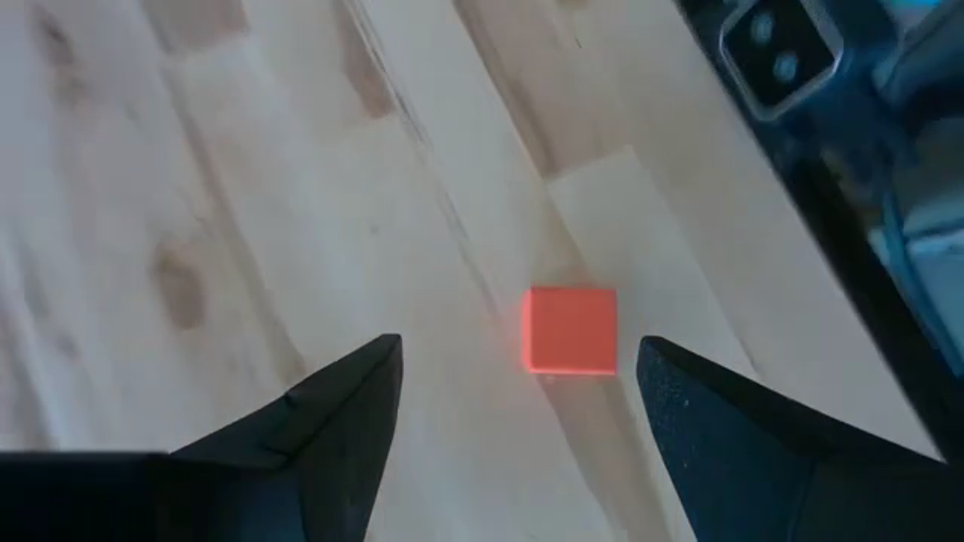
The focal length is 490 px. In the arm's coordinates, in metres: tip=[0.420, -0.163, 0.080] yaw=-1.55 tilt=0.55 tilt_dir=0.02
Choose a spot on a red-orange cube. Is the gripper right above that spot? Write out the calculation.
Red-orange cube: at (573, 330)
Spot straight below the gripper: (512, 367)
Gap right in the image: about 0.019 m
Gap up in the image: about 0.013 m
Image right, in the arm's axes = (cos(yaw), sin(yaw)) = (cos(-1.55), sin(-1.55)) = (0.021, -1.000)
Image up, in the arm's axes = (-sin(yaw), cos(yaw)) = (1.000, 0.021)
Move = gap right * image right + gap up * image up = 0.019 * (0.021, -1.000) + 0.013 * (1.000, 0.021) = (0.013, -0.019) m
New position = tip + move = (0.420, -0.163) + (0.013, -0.019) = (0.433, -0.182) m
Length of the move = sqrt(0.013^2 + (-0.019)^2) = 0.023 m
Lined up (within 0.02 m)? 0.023 >= 0.02, so no
